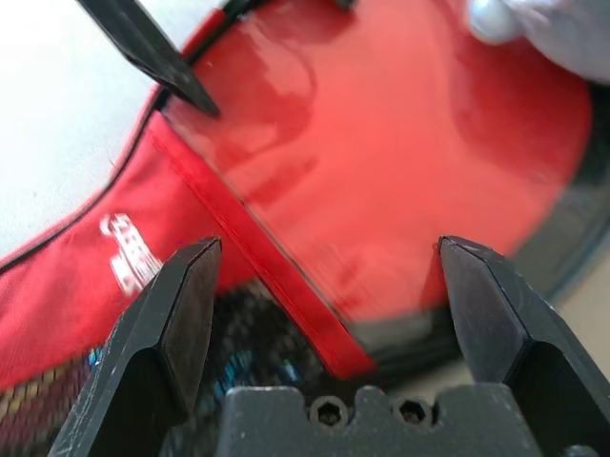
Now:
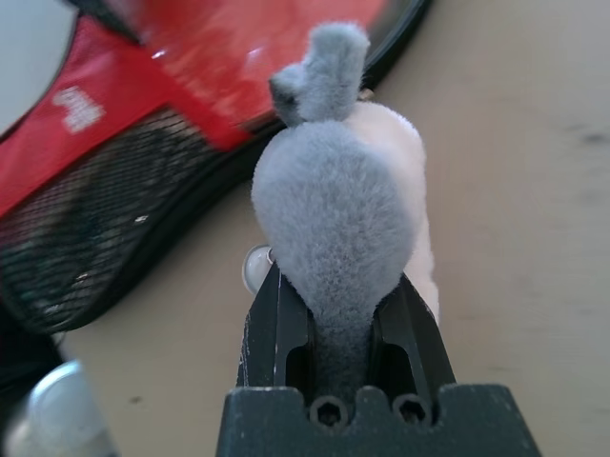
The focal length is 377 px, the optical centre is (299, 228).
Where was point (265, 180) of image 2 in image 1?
out of view
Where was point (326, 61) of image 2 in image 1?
out of view
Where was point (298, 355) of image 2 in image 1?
on the gripper
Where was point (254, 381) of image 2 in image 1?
on the gripper
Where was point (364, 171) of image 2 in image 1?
out of view
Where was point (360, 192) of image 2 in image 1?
out of view
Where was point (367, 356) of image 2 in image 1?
on the gripper
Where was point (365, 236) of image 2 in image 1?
out of view
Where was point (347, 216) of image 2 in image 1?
out of view
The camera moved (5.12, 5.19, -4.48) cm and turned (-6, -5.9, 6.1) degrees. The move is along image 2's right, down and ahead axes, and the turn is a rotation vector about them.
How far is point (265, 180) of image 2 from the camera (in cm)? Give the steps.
Same point in image 1: out of view, so can't triangulate
Depth by eye ≈ 9.1 cm
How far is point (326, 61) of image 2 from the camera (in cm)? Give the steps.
Same point in image 1: out of view, so can't triangulate
Depth by eye ≈ 8.6 cm
